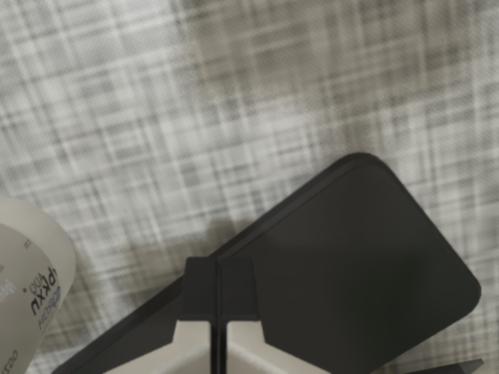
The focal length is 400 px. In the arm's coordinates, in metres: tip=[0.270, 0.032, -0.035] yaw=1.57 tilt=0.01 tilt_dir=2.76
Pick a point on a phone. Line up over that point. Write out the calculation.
Phone: at (325, 278)
Spot straight below the gripper: (219, 232)
Error right in the picture ~ 0.036 m
Error up in the picture ~ -0.012 m
Picture right, in the arm's axes = (cos(yaw), sin(yaw)) = (cos(1.57), sin(1.57)) = (0.001, 1.000)
Picture up, in the arm's axes = (-sin(yaw), cos(yaw)) = (-1.000, 0.001)
Move = error right * picture right + error up * picture up = 0.036 * (0.001, 1.000) + (-0.012) * (-1.000, 0.001) = (0.012, 0.036) m
Goal = tip + move = (0.270, 0.032) + (0.012, 0.036) = (0.282, 0.068) m
Length of the move = sqrt(0.012**2 + 0.036**2) = 0.038 m
Lined up before the move (within 0.02 m)? 0.038 >= 0.02, so no
